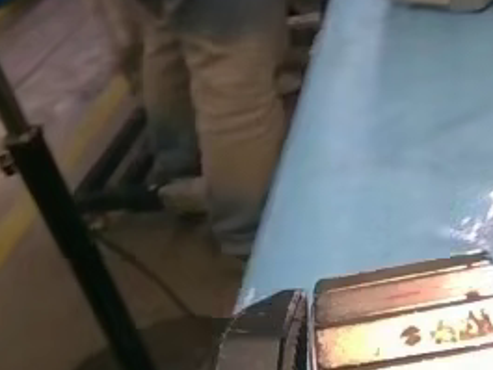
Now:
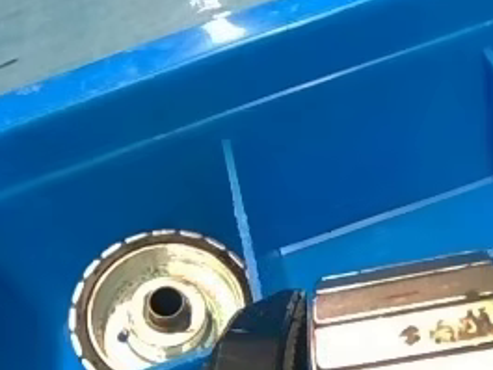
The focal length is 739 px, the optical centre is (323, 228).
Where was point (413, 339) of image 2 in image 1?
moved
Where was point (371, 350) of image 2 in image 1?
moved
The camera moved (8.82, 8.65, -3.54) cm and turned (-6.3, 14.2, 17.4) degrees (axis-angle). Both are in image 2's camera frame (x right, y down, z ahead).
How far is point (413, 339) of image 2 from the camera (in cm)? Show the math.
Match in image 1: it moved, so can't triangulate
Depth by eye ≈ 8.5 cm
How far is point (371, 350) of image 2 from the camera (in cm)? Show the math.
Match in image 1: it moved, so can't triangulate
Depth by eye ≈ 8.5 cm
